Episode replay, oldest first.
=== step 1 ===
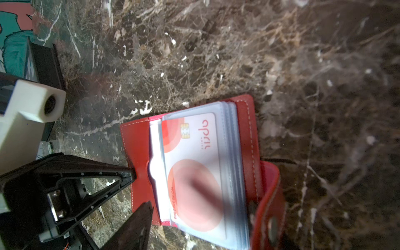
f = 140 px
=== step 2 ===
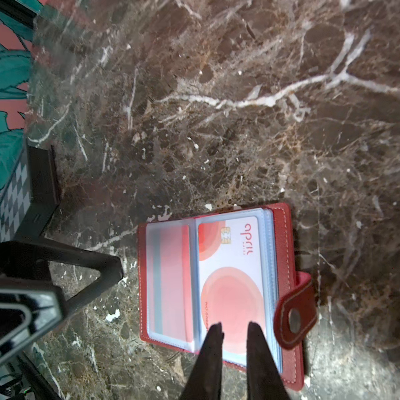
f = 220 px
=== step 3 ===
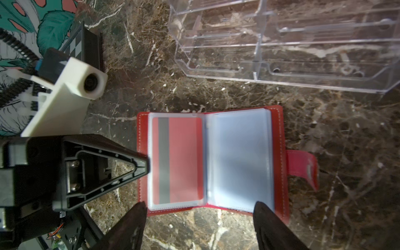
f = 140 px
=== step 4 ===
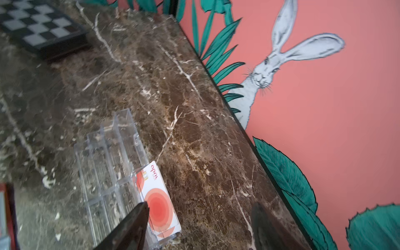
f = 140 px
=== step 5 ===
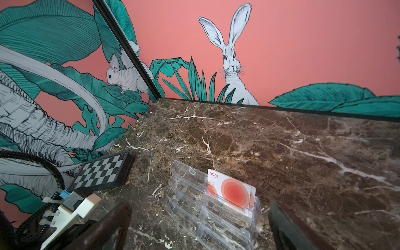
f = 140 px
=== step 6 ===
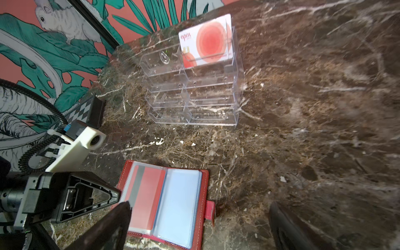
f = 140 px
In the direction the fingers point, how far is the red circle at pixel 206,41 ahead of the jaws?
20.5 centimetres.

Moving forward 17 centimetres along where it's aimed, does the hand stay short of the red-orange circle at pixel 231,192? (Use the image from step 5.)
No.

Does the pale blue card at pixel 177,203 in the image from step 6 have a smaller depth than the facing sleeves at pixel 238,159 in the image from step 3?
No.

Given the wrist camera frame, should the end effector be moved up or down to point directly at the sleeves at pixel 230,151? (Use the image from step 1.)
Up.

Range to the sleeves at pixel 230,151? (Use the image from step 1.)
8.6 centimetres.

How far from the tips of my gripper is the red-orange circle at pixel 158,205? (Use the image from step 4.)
12.5 centimetres.

